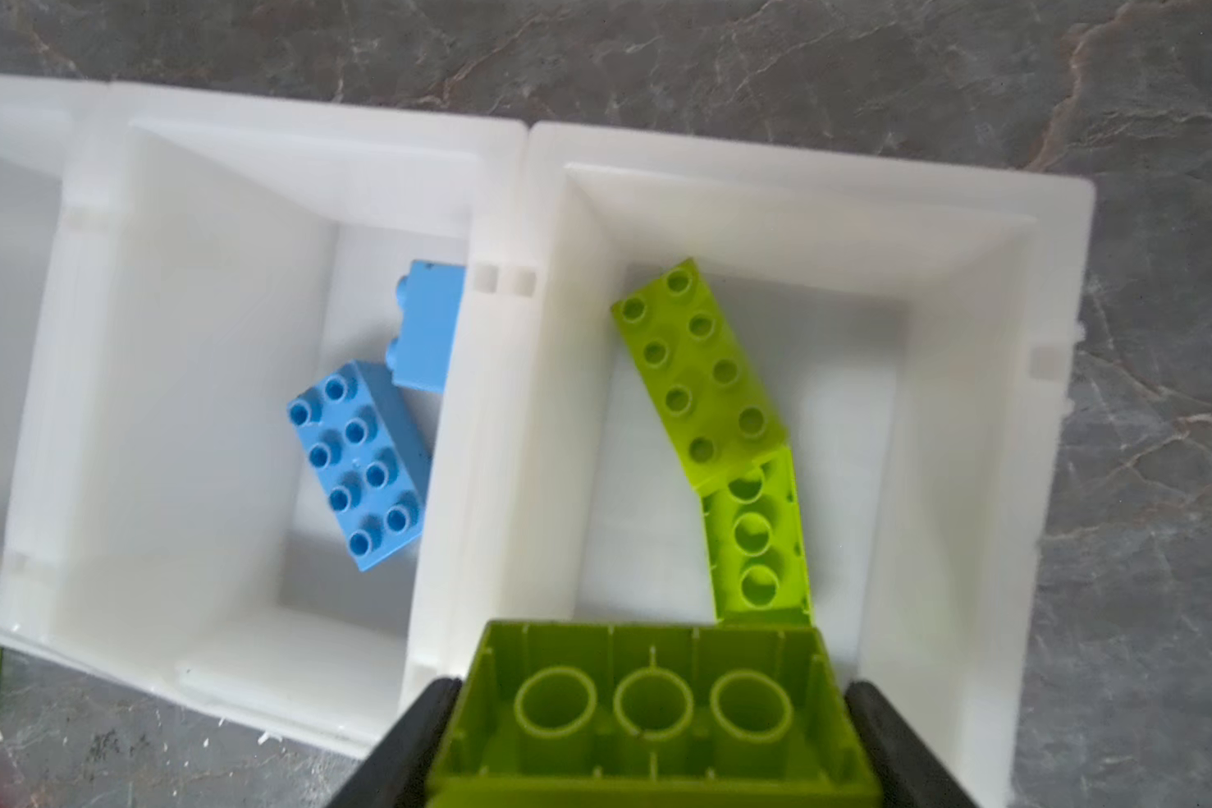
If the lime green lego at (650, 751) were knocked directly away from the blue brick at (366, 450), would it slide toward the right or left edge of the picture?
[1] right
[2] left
[1] right
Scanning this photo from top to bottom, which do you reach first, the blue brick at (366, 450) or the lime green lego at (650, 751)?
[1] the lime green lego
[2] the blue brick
[2] the blue brick
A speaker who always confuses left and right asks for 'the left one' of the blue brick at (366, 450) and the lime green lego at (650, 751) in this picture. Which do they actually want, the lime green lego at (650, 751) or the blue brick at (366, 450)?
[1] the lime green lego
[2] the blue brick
[1] the lime green lego
